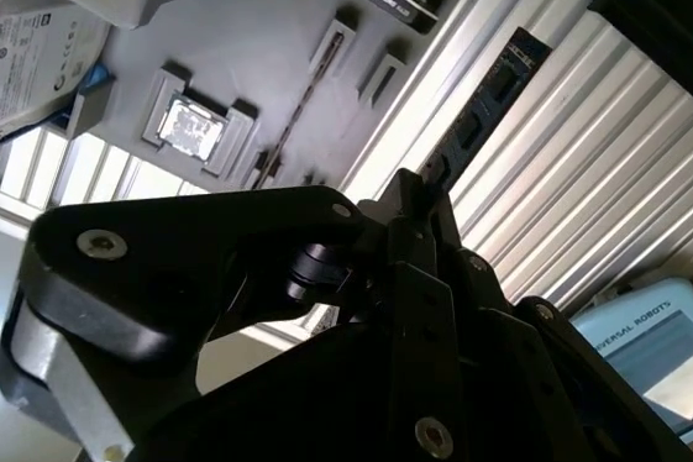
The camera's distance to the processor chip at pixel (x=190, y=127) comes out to 0.32 metres.
